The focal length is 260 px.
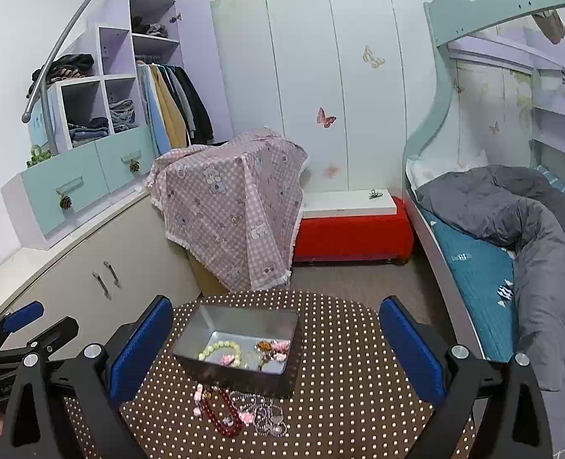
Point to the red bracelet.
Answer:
(224, 413)

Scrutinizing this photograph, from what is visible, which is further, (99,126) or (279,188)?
(279,188)

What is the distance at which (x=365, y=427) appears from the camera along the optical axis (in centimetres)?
20.8

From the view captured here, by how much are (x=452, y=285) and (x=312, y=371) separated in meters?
0.76

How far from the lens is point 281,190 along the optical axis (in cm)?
132.9

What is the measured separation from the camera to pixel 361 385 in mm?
260

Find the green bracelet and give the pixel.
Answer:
(222, 350)

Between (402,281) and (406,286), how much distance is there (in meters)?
0.04

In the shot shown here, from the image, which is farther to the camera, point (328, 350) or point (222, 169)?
point (222, 169)

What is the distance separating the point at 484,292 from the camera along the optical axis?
64.7cm

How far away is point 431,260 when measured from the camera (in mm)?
1050

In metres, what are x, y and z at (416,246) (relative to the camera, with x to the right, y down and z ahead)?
(0.882, 0.113, 1.531)

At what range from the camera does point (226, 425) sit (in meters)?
0.23

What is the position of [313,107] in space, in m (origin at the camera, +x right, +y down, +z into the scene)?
(0.198, -0.752, 1.455)

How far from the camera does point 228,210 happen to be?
1050 mm

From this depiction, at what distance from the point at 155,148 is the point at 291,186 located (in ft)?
2.49

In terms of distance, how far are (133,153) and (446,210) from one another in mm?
1502

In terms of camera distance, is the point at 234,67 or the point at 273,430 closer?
the point at 273,430

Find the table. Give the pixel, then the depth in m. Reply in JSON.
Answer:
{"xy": [359, 392], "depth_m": 0.251}

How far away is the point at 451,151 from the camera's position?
1.37 meters
